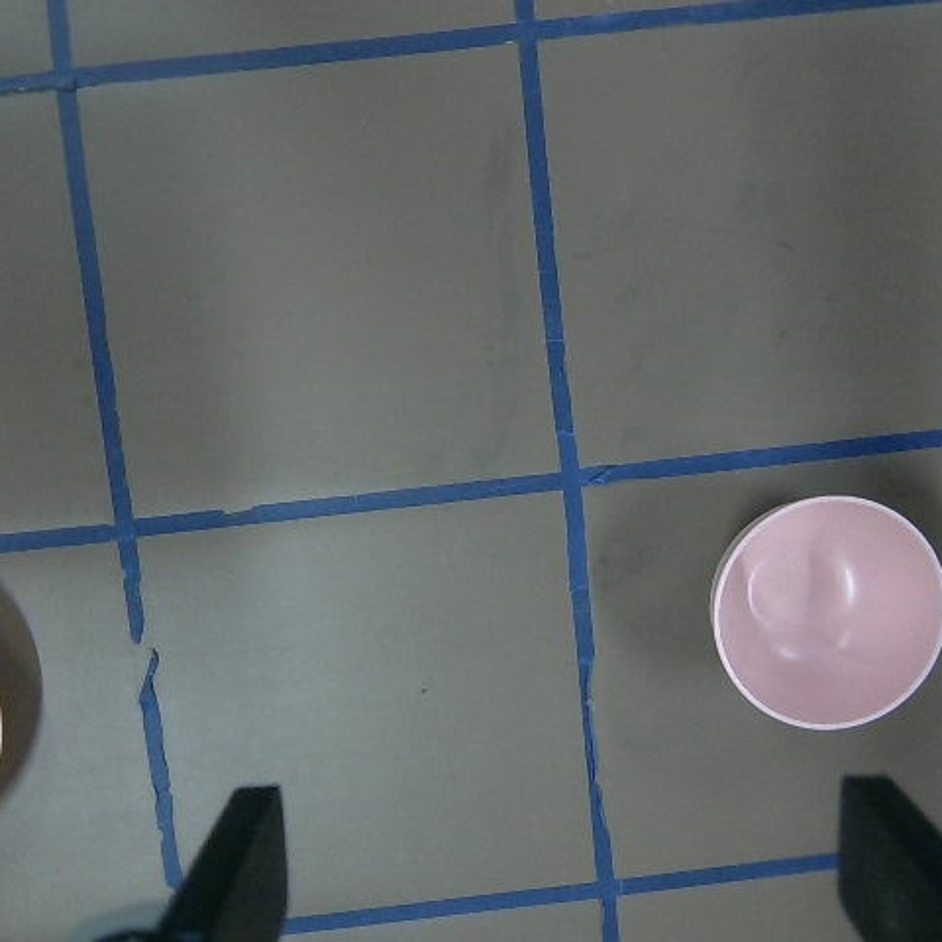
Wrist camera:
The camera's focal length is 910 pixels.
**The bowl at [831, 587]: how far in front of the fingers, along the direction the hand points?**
I'd say 13.7 inches.

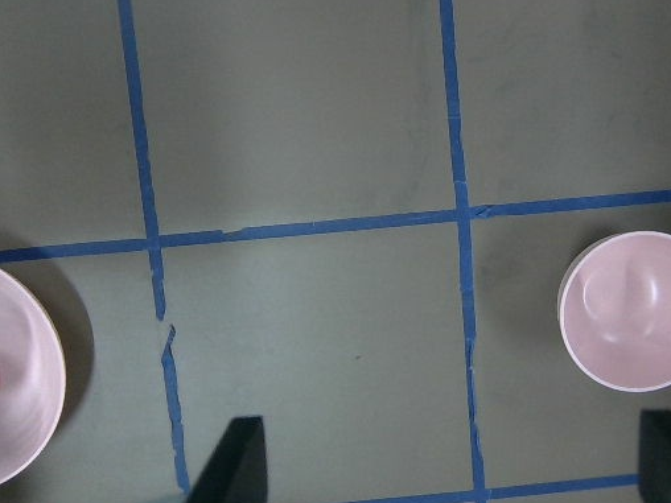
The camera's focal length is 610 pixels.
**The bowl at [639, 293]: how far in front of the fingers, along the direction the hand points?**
I'd say 13.3 inches.

